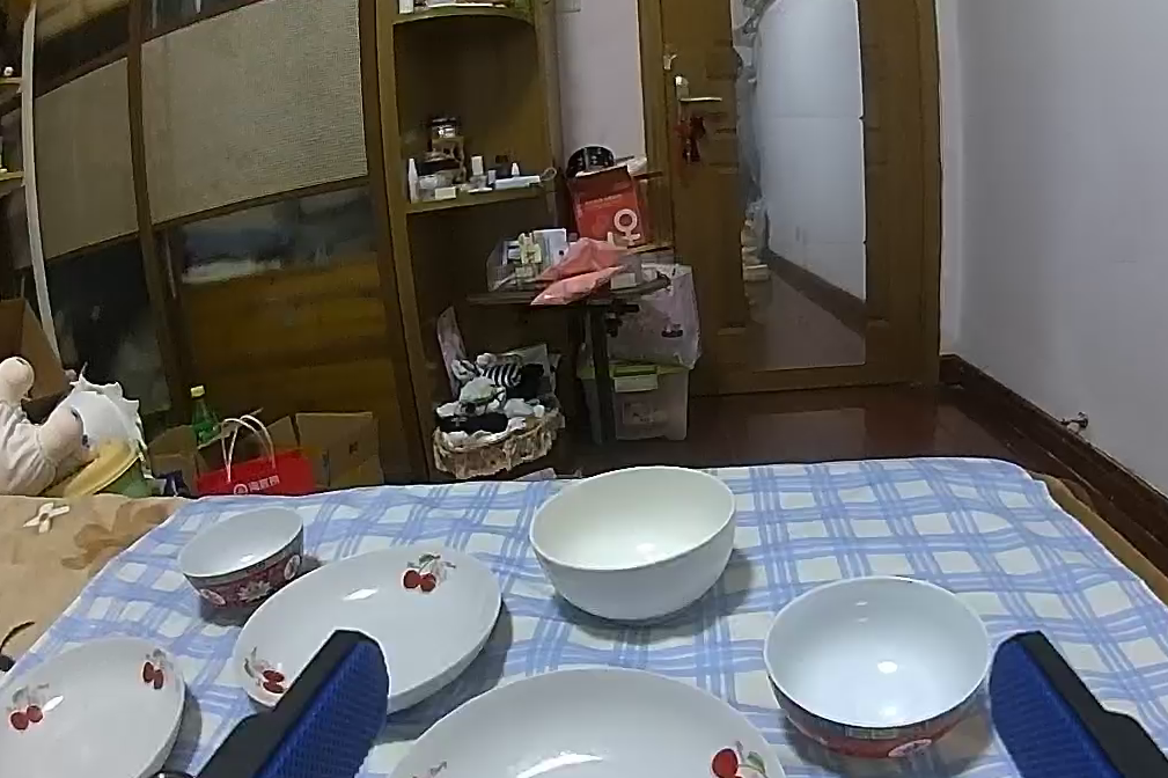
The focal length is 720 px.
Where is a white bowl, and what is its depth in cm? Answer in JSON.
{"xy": [632, 541], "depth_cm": 50.9}
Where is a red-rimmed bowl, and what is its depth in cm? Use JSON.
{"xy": [876, 679], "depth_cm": 36.2}
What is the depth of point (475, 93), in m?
1.557
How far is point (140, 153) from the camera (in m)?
1.276
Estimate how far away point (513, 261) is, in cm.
153.5
